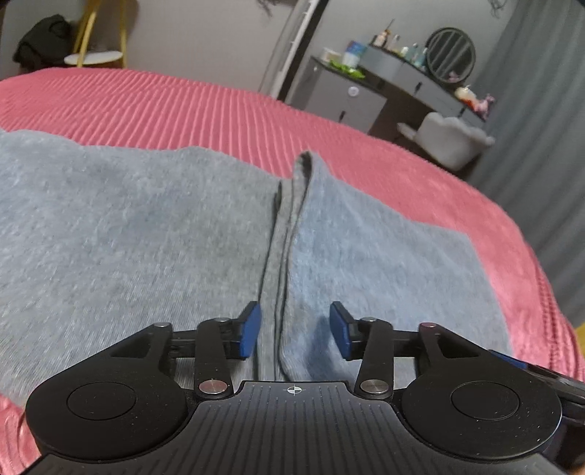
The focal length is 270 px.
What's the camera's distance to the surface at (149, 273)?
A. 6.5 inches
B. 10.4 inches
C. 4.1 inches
A. 6.5 inches
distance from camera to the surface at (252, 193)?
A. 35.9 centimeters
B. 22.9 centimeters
B. 22.9 centimeters
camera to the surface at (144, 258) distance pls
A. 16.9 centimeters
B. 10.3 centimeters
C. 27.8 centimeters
A. 16.9 centimeters
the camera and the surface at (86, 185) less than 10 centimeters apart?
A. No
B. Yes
A. No
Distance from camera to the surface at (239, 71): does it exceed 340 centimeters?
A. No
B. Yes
A. No
